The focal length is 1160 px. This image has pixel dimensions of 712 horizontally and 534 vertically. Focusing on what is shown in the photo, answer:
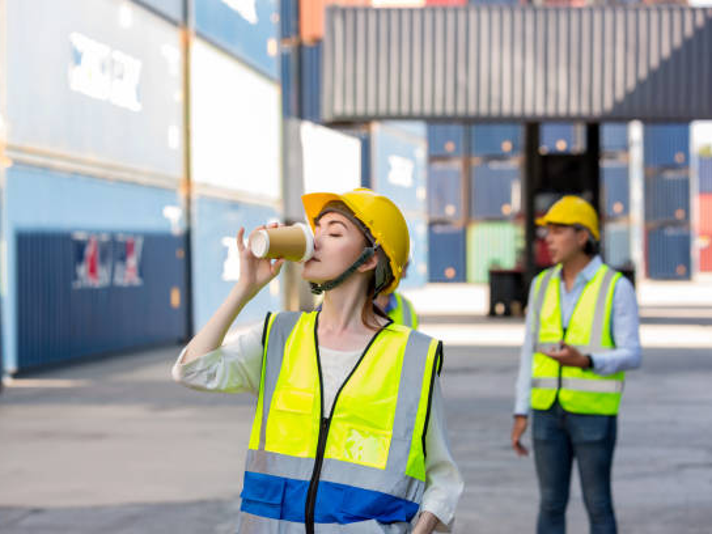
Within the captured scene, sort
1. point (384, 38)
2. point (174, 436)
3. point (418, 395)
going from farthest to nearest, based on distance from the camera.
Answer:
1. point (384, 38)
2. point (174, 436)
3. point (418, 395)

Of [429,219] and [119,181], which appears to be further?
[429,219]

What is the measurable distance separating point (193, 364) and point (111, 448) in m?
7.61

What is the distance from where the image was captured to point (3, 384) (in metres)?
15.0

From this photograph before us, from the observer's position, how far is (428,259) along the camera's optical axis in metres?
53.1

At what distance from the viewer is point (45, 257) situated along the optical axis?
16.4 m

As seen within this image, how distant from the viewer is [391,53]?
82.7 feet

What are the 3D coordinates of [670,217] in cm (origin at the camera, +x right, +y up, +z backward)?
(1470, 229, -5426)

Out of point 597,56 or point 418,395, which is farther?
point 597,56

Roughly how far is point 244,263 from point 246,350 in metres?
0.33

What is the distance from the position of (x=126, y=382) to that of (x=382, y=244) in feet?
42.6

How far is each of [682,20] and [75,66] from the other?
45.5 ft

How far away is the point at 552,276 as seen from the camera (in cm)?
568

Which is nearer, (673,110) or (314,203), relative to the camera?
(314,203)

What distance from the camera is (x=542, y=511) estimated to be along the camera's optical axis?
5496mm

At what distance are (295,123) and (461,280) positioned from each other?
1168 inches

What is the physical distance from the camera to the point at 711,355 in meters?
19.2

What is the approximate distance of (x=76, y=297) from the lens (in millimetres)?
17213

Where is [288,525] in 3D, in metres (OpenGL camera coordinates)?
(-0.17, -0.65, -2.93)

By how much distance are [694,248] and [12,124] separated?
44.1 m

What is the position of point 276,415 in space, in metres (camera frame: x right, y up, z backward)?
(-0.21, -0.39, -3.04)

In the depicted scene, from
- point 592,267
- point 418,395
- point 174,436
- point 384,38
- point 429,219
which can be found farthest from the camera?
point 429,219

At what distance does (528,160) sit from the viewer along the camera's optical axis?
2827 centimetres
